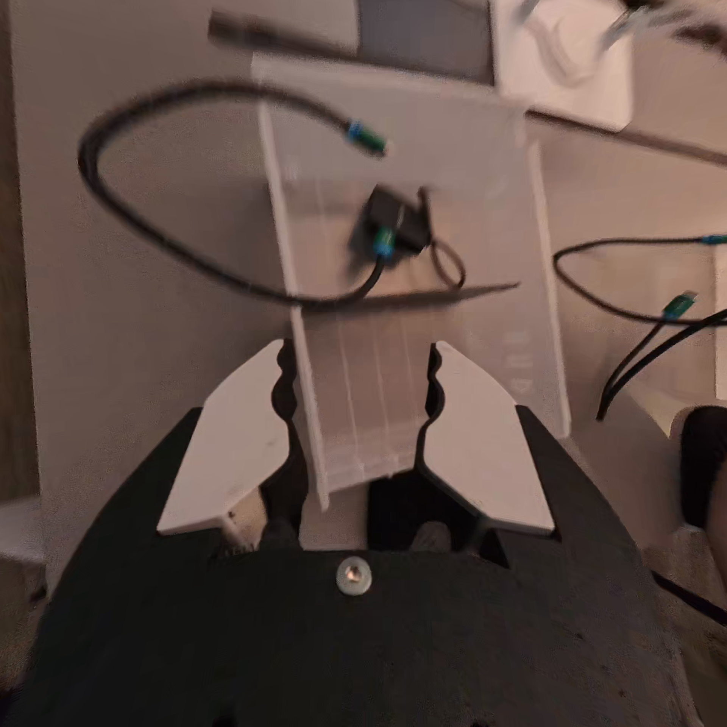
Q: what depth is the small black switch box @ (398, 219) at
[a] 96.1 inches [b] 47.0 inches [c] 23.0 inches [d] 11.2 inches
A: d
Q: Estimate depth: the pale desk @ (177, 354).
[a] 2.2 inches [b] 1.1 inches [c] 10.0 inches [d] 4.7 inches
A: c
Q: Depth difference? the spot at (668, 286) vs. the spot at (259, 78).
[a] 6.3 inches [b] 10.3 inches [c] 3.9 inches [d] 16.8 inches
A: b
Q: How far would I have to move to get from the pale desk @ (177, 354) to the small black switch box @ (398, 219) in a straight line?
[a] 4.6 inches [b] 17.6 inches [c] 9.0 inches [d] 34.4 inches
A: c
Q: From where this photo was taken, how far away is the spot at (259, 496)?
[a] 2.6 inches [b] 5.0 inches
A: a
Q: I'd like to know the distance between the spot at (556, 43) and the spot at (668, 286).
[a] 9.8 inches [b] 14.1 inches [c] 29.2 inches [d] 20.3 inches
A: b
